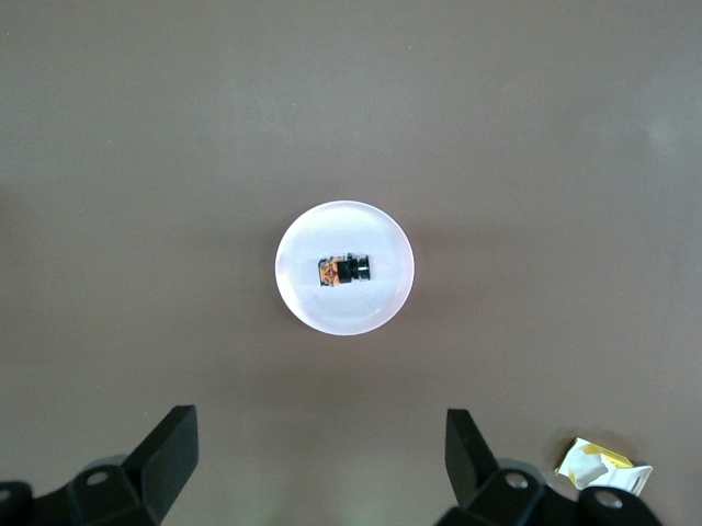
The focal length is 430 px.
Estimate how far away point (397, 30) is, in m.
0.52
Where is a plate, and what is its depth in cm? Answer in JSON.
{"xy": [337, 227], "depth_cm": 56.9}
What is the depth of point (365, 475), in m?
0.66
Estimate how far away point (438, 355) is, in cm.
61.8
